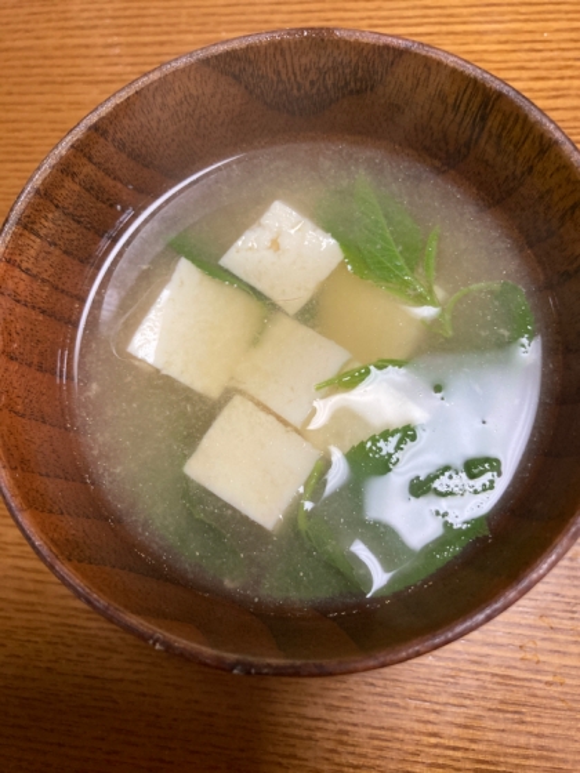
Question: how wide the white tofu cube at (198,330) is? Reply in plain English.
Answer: Somewhere near 2.0 centimeters.

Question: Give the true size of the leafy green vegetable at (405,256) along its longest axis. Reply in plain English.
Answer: 4.7 centimeters or so.

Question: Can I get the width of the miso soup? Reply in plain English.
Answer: Looks like 8.9 centimeters.

